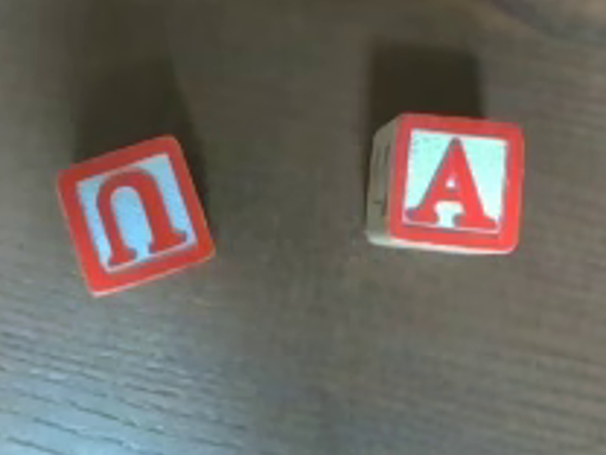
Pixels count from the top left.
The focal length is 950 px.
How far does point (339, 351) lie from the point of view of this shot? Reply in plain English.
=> I'd estimate 25.1 centimeters.
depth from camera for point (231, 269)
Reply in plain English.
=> Somewhere near 24.8 centimeters.
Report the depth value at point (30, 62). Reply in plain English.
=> Somewhere near 24.3 centimeters.
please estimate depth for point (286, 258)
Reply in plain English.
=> It's 25.0 centimeters away.
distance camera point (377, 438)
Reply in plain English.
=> It's roughly 25.1 centimeters from the lens.
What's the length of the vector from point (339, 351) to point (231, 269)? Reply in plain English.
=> My estimate is 3.4 centimeters.
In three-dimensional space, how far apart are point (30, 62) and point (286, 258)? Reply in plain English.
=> Best guess: 8.5 centimeters.
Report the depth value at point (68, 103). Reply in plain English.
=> Point (68, 103) sits about 24.4 centimeters away.
